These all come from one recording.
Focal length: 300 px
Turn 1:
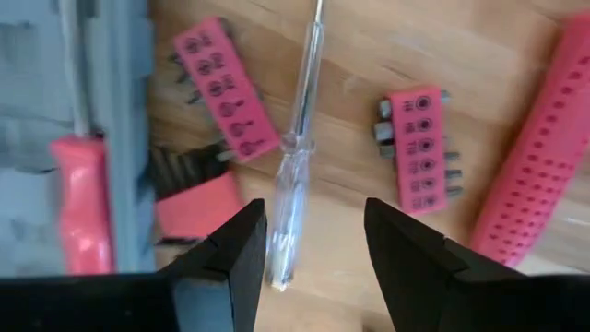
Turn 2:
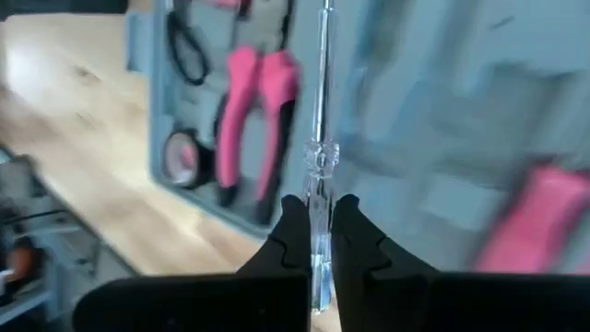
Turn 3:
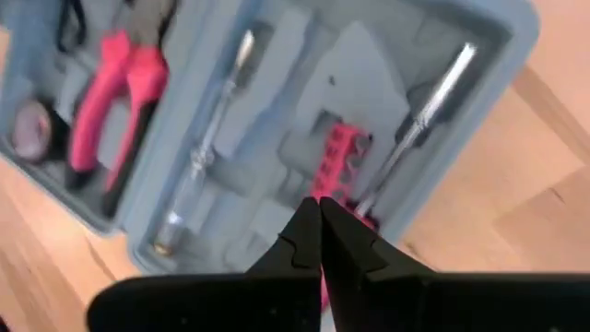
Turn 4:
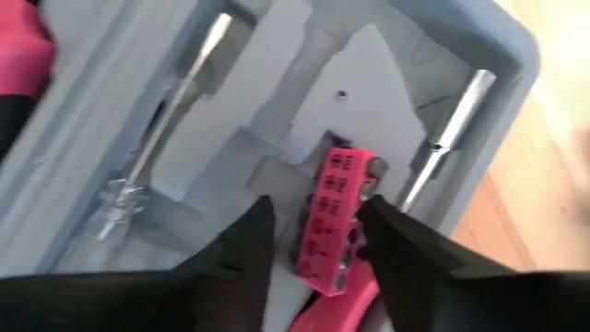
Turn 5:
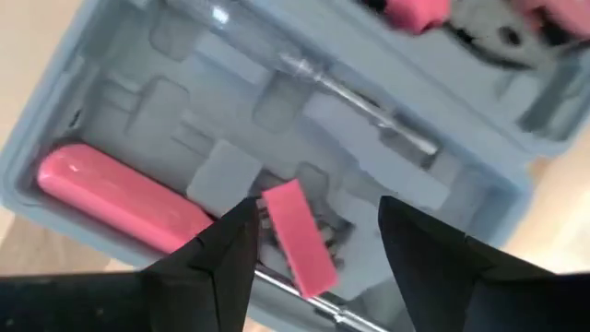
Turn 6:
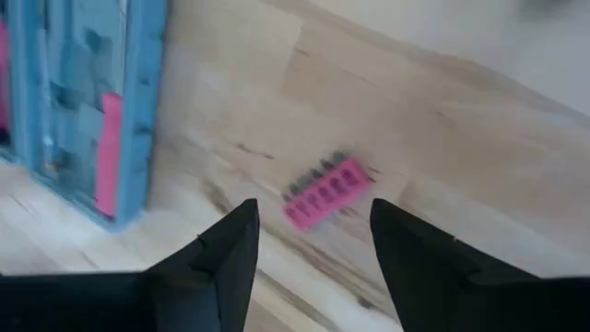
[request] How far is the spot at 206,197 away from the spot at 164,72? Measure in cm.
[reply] 9
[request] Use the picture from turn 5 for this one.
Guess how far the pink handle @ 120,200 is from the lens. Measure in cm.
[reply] 13
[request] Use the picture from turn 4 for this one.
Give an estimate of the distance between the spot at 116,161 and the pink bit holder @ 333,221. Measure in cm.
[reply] 8
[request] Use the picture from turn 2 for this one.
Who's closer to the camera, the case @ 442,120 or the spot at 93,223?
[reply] case @ 442,120
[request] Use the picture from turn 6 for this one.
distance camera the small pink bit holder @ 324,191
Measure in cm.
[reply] 16
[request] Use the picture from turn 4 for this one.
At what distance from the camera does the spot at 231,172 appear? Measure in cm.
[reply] 11
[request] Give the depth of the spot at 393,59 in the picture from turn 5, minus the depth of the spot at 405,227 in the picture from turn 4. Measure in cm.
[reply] 5
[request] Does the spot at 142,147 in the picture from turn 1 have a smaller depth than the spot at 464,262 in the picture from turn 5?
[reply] no
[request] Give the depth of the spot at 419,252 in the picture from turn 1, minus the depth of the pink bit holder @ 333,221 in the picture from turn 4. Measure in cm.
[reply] -3
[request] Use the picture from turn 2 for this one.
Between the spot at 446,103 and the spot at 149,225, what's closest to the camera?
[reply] spot at 446,103
